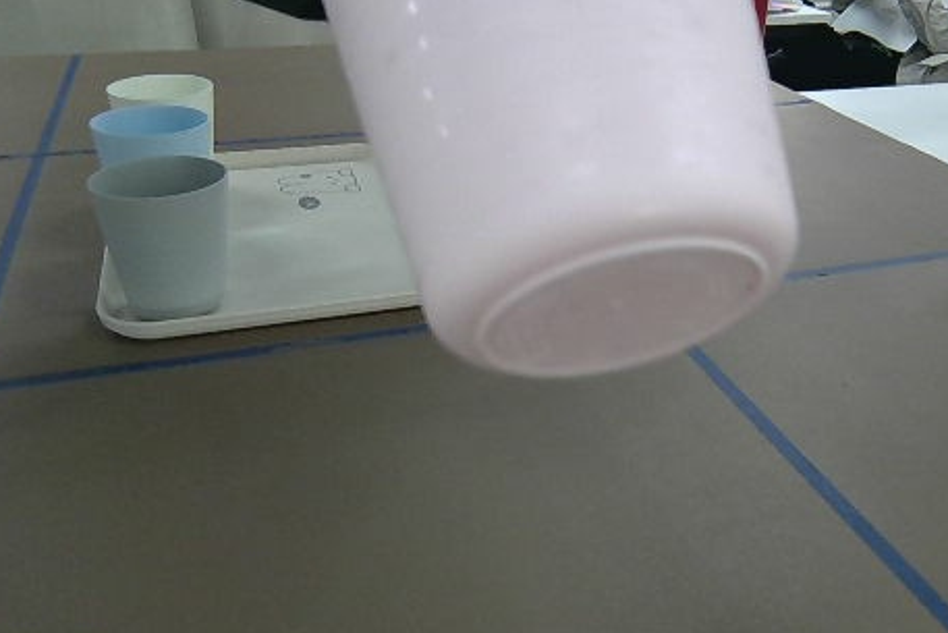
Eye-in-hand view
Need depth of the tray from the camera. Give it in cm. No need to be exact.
approximately 71 cm
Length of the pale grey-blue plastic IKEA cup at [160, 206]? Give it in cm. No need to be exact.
approximately 10 cm
